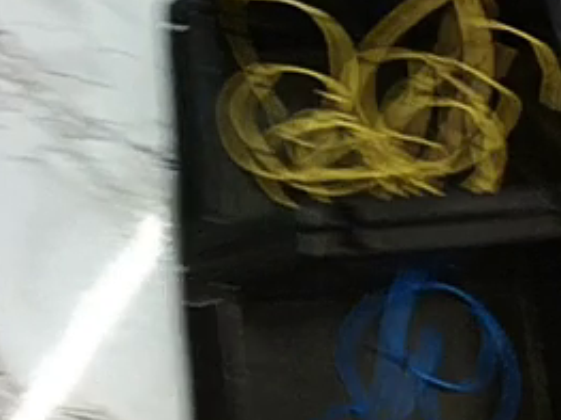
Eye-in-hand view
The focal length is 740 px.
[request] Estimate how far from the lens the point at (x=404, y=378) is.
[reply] Roughly 0.318 metres.
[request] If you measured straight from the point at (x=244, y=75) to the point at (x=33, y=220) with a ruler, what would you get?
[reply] I'd say 0.118 metres.
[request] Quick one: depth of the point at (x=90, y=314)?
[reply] Approximately 0.301 metres.
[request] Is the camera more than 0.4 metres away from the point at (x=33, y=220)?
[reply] No.
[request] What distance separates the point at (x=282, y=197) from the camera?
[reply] Depth: 0.327 metres.
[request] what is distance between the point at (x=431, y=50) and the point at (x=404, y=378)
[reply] Around 0.157 metres.
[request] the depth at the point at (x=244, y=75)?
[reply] About 0.341 metres from the camera.
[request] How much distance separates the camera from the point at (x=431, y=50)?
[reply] Around 0.351 metres.
